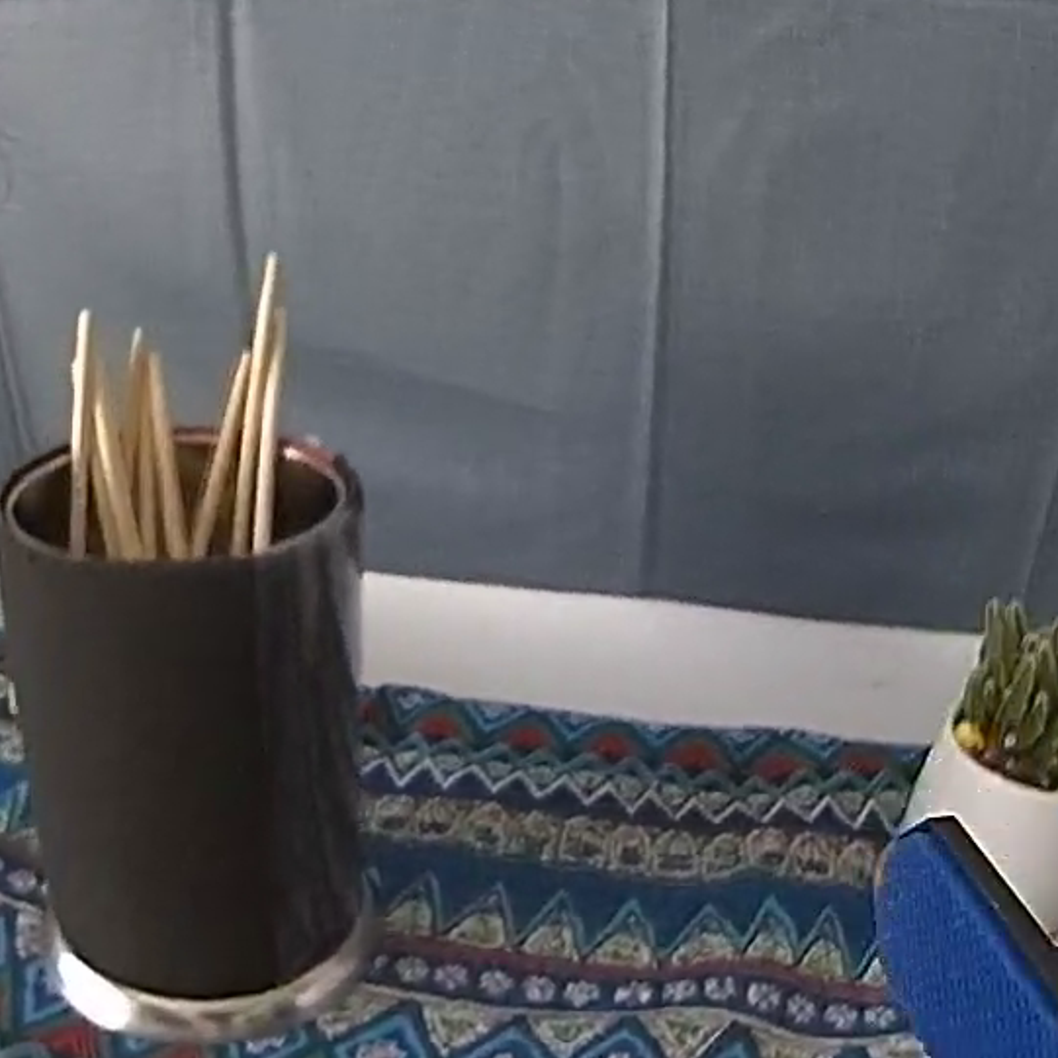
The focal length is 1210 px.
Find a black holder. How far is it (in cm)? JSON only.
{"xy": [182, 701], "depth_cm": 31.0}
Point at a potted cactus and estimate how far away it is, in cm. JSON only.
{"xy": [1029, 763], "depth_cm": 35.6}
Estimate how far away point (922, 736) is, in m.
0.583
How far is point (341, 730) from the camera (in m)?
0.349
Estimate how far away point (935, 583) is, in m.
0.554
